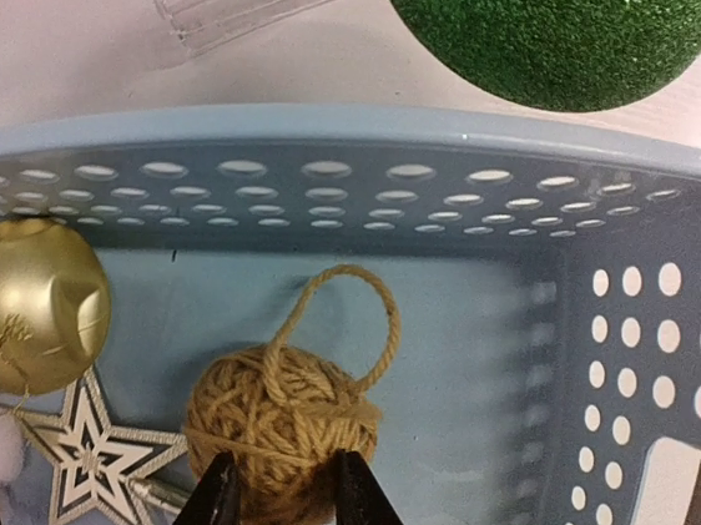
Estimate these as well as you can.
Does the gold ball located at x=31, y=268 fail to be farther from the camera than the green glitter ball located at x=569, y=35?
no
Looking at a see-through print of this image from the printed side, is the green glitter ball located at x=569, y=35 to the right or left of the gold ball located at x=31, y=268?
right
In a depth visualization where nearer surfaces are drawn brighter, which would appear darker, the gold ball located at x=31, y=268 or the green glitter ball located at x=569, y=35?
the gold ball
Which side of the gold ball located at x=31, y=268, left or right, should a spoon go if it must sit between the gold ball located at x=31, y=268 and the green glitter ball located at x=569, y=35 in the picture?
right
